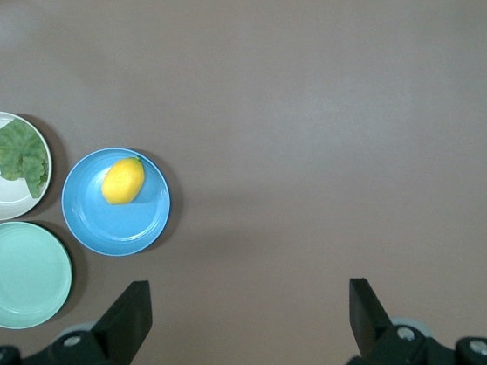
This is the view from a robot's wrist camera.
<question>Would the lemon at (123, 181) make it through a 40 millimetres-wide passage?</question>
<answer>no</answer>
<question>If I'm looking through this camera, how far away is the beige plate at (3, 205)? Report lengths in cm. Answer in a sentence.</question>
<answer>In this image, the depth of the beige plate at (3, 205) is roughly 62.2 centimetres.</answer>
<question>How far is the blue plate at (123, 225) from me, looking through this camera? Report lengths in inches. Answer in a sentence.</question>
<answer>The camera is separated from the blue plate at (123, 225) by 24.7 inches.</answer>
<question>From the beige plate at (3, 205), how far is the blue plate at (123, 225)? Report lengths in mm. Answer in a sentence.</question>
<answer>The vector from the beige plate at (3, 205) to the blue plate at (123, 225) has a length of 227 millimetres.</answer>
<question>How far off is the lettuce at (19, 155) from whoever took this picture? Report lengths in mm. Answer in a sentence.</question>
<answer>The range from the camera to the lettuce at (19, 155) is 621 millimetres.</answer>
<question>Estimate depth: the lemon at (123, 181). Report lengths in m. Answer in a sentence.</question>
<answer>The camera is separated from the lemon at (123, 181) by 0.573 metres.</answer>
